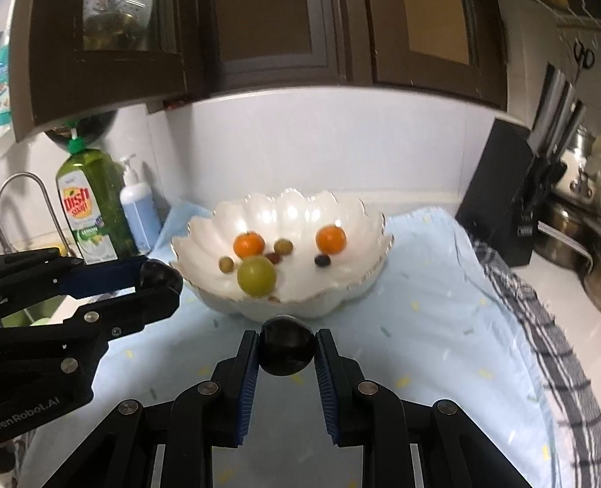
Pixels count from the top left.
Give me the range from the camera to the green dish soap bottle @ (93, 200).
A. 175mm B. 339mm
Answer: B
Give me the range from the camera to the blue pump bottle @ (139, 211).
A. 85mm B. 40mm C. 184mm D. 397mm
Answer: D
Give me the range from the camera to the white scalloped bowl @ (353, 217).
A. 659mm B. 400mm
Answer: B
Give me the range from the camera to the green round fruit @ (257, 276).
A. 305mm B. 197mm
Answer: A
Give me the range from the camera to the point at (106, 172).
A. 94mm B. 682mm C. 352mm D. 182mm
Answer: C
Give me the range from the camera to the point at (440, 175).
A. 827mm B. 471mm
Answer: B
